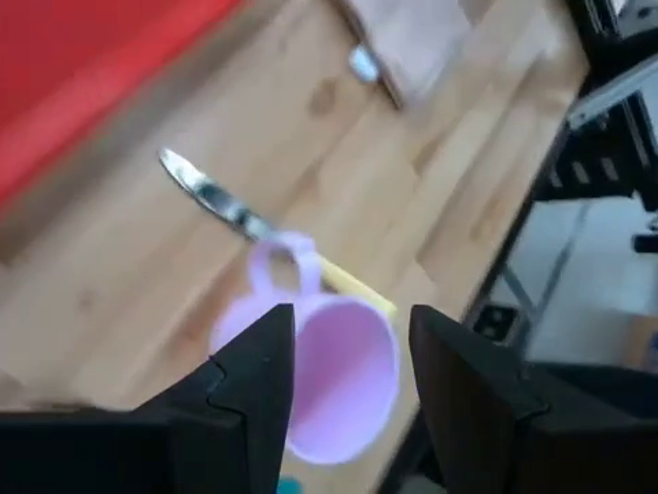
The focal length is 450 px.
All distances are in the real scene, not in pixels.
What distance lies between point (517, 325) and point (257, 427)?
0.380 m

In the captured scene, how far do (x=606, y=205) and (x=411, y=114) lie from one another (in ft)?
8.612

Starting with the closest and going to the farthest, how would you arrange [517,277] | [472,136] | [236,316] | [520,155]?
[236,316]
[472,136]
[520,155]
[517,277]

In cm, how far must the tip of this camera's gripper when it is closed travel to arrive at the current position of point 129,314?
18.9

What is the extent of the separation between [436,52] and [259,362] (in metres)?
0.386

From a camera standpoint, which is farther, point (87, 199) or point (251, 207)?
point (251, 207)

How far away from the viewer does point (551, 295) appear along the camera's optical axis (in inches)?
85.49

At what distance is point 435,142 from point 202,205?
0.237 m

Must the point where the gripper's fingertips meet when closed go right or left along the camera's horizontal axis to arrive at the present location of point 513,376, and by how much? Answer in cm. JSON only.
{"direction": "right", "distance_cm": 2.1}

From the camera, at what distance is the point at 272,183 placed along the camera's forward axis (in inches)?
12.18

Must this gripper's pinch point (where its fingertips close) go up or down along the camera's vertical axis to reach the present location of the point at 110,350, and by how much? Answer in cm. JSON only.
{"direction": "down", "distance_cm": 3.9}

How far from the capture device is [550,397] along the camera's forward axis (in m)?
0.064

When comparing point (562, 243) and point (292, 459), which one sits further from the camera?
point (562, 243)

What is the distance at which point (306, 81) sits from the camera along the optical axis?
32.7 cm

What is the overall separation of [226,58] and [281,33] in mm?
50

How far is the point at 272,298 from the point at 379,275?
0.343 ft

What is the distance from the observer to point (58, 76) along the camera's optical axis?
0.229 metres

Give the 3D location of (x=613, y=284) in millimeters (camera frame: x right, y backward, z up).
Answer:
(1654, -2602, -220)

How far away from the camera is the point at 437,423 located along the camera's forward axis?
0.285 ft

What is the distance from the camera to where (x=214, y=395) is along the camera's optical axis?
6.3 centimetres

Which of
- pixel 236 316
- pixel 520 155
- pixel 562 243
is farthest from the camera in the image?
pixel 562 243

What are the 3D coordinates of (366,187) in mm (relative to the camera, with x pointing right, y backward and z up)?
(30, -364, 49)

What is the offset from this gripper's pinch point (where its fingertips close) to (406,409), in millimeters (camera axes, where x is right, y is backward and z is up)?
(61, -282, -123)

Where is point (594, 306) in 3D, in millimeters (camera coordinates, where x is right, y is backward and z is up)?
(1456, -2454, -328)

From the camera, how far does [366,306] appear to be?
240mm

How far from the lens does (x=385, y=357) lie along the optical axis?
253 mm

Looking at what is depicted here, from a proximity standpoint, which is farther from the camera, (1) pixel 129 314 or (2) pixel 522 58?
(2) pixel 522 58
